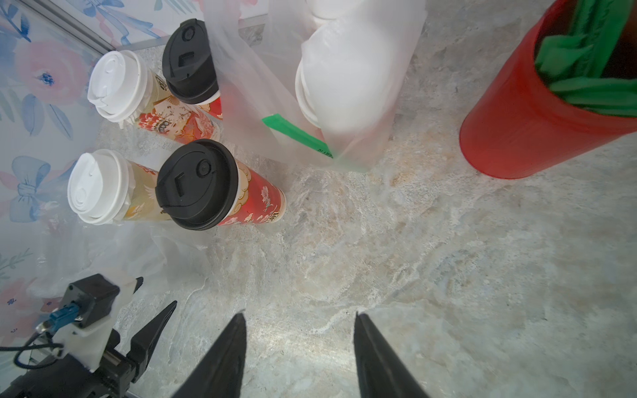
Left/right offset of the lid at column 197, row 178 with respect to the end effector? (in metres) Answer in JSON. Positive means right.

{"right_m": -0.105}

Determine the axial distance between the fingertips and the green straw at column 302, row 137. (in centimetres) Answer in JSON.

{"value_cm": 11.2}

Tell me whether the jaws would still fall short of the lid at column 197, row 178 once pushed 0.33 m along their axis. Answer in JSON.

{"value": false}

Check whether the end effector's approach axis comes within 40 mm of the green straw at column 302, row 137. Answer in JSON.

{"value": false}

